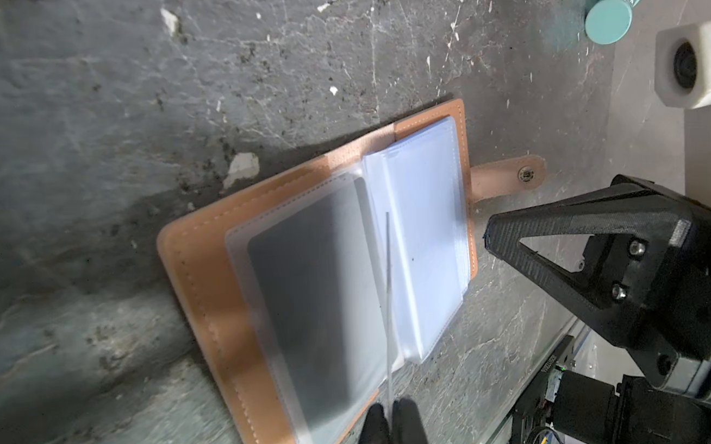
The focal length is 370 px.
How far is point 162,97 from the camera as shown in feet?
0.322

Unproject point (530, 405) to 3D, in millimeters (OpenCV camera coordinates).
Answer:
(171, 167, 339)

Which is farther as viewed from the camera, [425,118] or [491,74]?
[491,74]

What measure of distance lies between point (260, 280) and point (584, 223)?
140 millimetres

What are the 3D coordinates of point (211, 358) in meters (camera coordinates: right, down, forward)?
(-0.039, 0.035, 0.105)

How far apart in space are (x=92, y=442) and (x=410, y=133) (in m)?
0.144

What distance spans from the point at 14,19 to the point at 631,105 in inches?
28.67

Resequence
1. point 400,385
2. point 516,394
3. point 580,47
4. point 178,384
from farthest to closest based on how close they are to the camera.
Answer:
point 580,47 → point 516,394 → point 400,385 → point 178,384

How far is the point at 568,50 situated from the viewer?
34.6 cm

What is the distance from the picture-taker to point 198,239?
9.9cm

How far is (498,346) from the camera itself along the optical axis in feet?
0.941

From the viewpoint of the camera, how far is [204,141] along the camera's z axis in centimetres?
10.7

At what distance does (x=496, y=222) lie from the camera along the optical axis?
0.569 ft

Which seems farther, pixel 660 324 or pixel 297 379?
pixel 660 324

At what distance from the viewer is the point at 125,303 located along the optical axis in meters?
0.097

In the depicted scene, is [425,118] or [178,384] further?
[425,118]

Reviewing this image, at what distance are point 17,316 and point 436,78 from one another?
0.173 m

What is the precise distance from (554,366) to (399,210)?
351 mm

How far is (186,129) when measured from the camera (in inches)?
4.05

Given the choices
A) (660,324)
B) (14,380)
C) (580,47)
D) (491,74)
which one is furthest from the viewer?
(580,47)

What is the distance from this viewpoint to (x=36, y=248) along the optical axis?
85 millimetres

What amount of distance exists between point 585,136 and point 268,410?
1.569ft

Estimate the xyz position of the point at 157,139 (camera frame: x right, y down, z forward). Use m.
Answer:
(-0.049, -0.019, 0.098)
